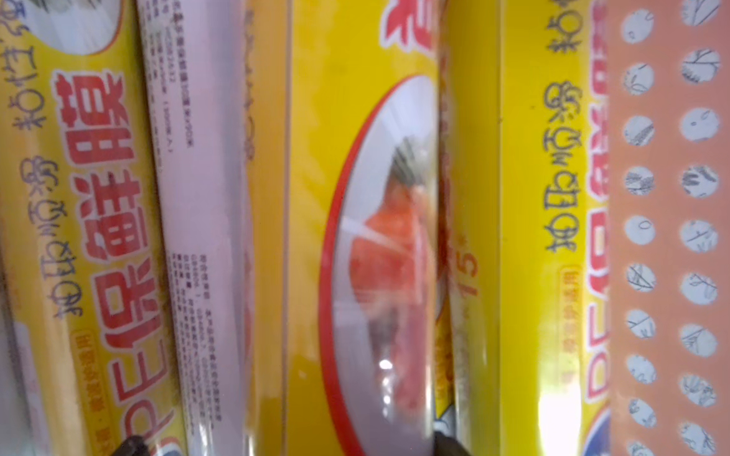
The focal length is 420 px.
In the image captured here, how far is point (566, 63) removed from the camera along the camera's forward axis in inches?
4.06

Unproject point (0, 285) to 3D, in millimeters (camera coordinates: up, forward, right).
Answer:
(-14, 91, -91)

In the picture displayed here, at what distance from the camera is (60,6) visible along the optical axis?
0.272ft

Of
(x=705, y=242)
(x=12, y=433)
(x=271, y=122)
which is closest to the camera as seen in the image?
(x=271, y=122)

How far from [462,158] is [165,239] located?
81 millimetres

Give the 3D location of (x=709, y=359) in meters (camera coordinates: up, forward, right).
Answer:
(-0.035, 0.141, 0.098)

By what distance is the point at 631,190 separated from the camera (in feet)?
0.48

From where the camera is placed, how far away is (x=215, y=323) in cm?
10.2

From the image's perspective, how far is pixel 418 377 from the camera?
79 mm

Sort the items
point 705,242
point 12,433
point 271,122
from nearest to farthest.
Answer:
1. point 271,122
2. point 12,433
3. point 705,242

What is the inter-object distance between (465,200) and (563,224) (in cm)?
2.3

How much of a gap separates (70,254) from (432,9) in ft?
0.30

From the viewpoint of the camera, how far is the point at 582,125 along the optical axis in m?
0.11

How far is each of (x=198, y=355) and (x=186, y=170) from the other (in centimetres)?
4.5

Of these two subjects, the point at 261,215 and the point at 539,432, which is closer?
the point at 261,215

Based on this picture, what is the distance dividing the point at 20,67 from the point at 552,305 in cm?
13.6

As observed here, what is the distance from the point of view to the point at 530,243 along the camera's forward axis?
11.1 centimetres

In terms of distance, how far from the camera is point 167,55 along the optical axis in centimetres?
9.2

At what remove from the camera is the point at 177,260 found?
0.10 m

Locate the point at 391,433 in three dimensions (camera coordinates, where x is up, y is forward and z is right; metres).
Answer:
(-0.034, 0.077, 0.004)

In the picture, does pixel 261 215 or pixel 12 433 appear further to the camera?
pixel 12 433

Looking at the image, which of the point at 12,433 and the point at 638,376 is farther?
the point at 638,376

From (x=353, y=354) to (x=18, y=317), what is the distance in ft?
0.28
